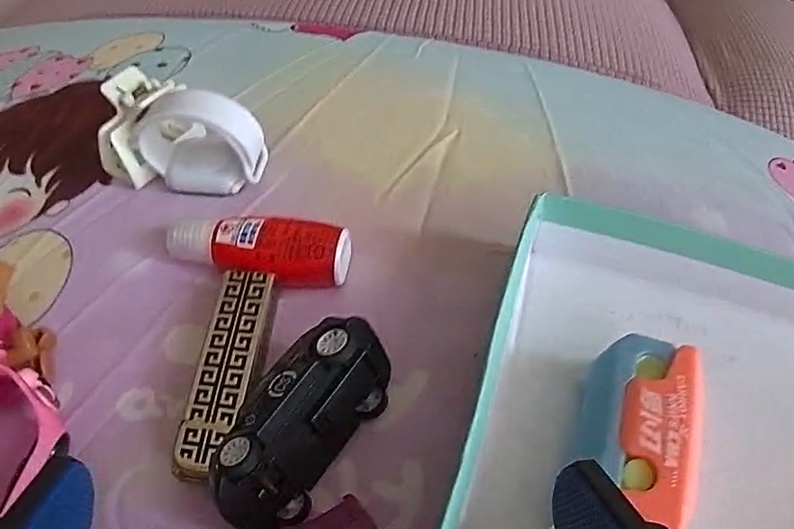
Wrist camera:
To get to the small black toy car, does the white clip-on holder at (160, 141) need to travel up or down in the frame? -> down
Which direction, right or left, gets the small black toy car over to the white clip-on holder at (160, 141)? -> left
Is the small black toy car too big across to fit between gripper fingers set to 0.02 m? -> yes
